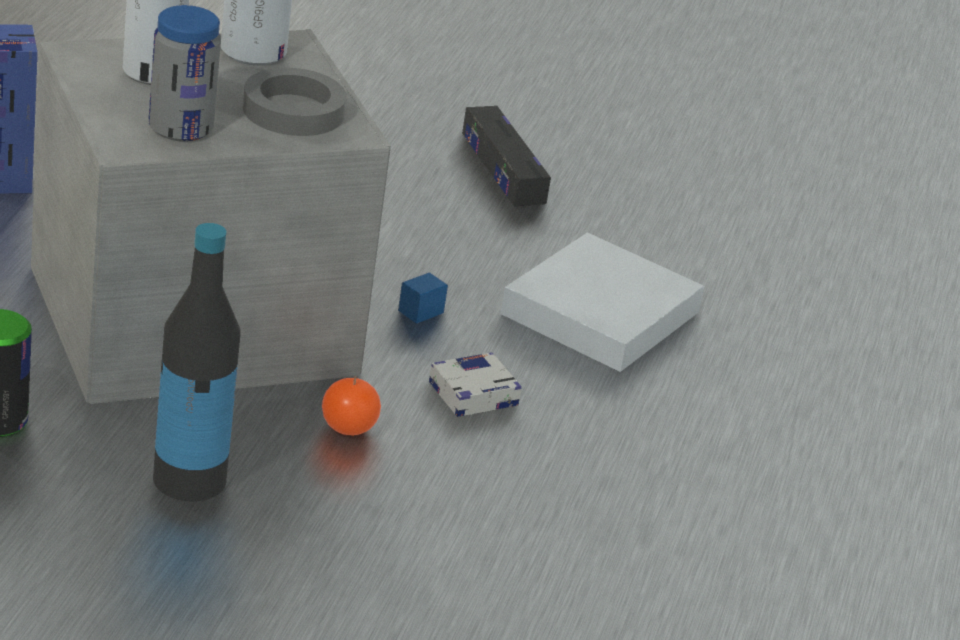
Q1. Depth estimate for the box near (506, 156), please. A rough figure will do. Answer in a sentence.
A1. The camera is 3.0 meters from the box near (506, 156).

Q2. Compare the bottle near (198, 379) with the surface at (12, 12): which one is closer to the camera? Answer in a sentence.
A2. The nearer one is the bottle near (198, 379).

Q3. Looking at this photo, what's the depth of the surface at (471, 491)? A rough figure will do. Tell me briefly.
A3. 2.5 meters from the camera.

Q4. Depth-wise, the surface at (82, 636) or the surface at (277, 352): which comes first? Answer in a sentence.
A4. That would be the surface at (82, 636).

Q5. Estimate the distance from the camera to the surface at (24, 162). A rough figure will do. Tell me briefly.
A5. 2.9 meters, roughly.

Q6. Please report the distance between the lens and the surface at (185, 278). A rough figure will do. Tell me briefly.
A6. Depth: 2.5 meters.

